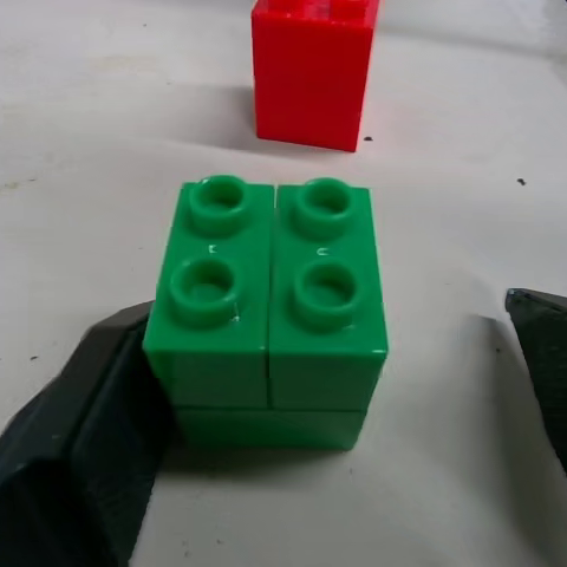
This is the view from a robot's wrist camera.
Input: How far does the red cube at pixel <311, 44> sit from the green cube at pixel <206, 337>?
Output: The direct distance between the green cube at pixel <206, 337> and the red cube at pixel <311, 44> works out to 88 millimetres.
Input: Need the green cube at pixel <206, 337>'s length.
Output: Measured end to end, the green cube at pixel <206, 337> is approximately 38 millimetres.
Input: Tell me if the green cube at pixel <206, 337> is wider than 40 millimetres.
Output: No
